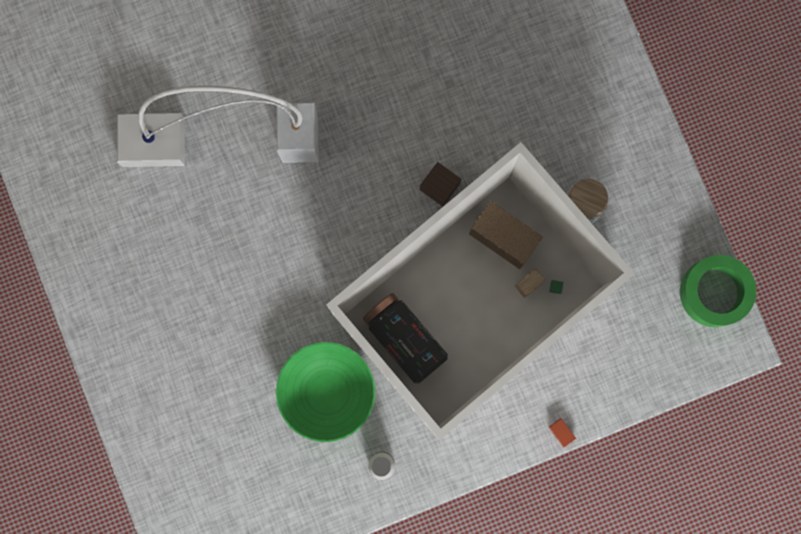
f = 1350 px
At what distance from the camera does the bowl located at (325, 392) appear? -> 2.20 metres.
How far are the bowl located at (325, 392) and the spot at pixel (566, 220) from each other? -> 0.48 metres.
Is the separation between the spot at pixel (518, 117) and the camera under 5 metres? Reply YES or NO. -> YES.
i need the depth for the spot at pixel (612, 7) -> 2.27 metres.
